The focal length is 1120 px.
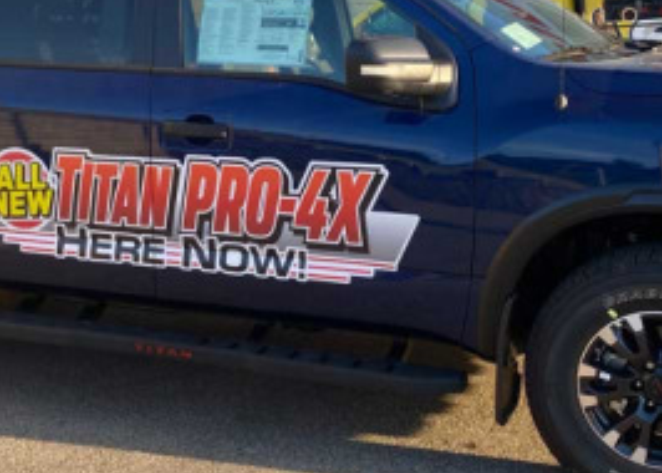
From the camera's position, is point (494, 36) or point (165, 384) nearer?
point (494, 36)

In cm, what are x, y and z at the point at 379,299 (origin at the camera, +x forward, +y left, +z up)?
(379, -16, -21)

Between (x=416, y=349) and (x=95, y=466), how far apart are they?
1389 mm

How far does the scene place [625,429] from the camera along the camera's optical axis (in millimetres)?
3600

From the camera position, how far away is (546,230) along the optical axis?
11.6 feet

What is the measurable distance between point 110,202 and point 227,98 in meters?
0.60

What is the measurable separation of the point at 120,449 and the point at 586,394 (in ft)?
5.55

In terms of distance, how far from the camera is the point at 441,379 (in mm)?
3759

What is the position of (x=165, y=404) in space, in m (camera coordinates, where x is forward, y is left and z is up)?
(4.57, 0.67, -0.68)

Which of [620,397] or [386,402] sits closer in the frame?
[620,397]

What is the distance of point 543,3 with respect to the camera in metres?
4.46

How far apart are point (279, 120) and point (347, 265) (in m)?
0.54

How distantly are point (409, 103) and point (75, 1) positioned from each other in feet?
4.82

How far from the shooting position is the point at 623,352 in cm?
354

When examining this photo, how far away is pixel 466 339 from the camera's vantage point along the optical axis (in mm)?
3754

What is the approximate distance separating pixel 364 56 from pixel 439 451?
58.5 inches

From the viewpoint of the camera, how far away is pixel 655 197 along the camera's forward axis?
11.2 ft

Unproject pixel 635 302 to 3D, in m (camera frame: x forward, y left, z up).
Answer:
(3.49, -0.94, -0.20)

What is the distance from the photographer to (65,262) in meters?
4.22

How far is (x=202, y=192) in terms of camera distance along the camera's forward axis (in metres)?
3.91

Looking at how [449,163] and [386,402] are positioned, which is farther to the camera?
[386,402]
